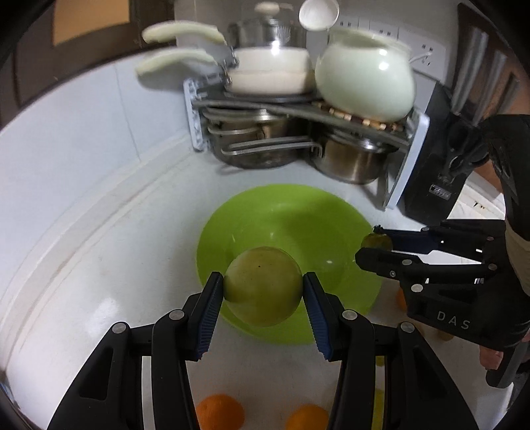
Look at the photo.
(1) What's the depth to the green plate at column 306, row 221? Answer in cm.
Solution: Its depth is about 27.1 centimeters.
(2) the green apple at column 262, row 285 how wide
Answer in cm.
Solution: 4.5 centimeters, roughly.
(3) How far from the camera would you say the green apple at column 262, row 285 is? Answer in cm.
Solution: That's 10.2 centimeters.
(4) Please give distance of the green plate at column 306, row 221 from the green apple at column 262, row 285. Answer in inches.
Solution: The distance is about 7.2 inches.
